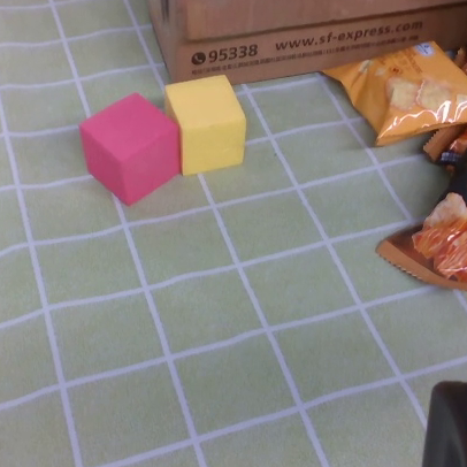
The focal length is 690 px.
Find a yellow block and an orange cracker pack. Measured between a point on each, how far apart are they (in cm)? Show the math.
Yellow block: pixel (206, 109), depth ~ 37.3 cm
Orange cracker pack: pixel (411, 91), depth ~ 40.2 cm
Gap in the image plane ~ 11.9 cm
Depth gap = 40.2 - 37.3 = 2.9 cm
Straight-line distance = sqrt(gap in the image plane**2 + depth gap**2) = sqrt(11.9**2 + 2.9**2) = 12.2 cm
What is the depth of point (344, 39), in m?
0.431
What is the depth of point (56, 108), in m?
0.425
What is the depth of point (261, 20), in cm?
39.8
